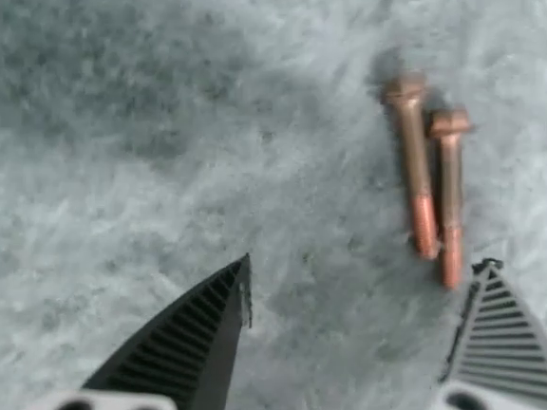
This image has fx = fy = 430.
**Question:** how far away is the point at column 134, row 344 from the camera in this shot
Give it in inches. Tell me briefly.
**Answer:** The point at column 134, row 344 is at a depth of 3.7in.

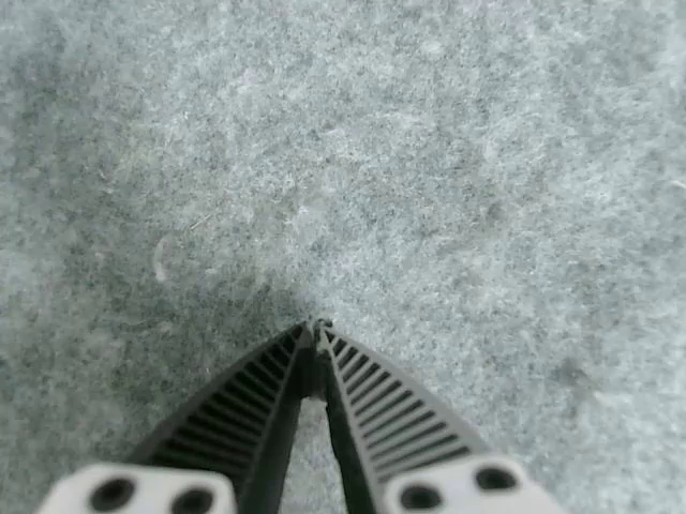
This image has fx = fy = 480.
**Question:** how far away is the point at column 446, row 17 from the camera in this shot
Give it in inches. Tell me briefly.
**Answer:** The point at column 446, row 17 is at a depth of 5.7in.

